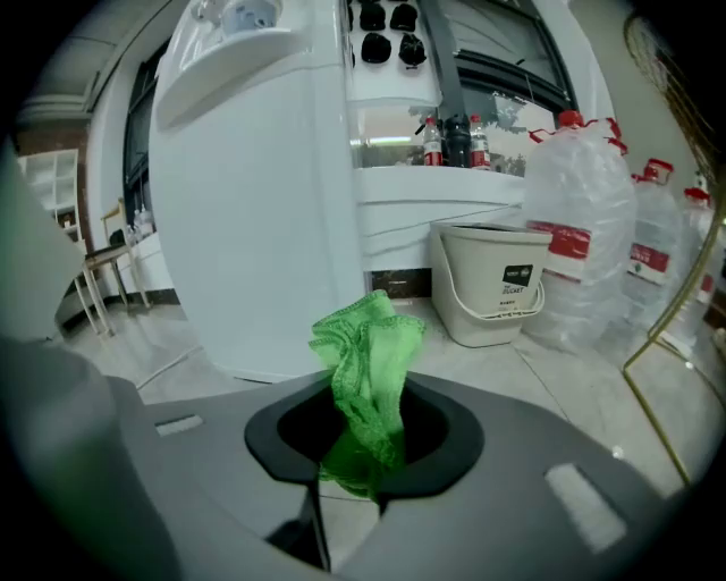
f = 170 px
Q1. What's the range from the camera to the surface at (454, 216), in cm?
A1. I'd estimate 41.8 cm.

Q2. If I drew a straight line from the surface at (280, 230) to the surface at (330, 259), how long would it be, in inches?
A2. Straight line: 2.1 in.

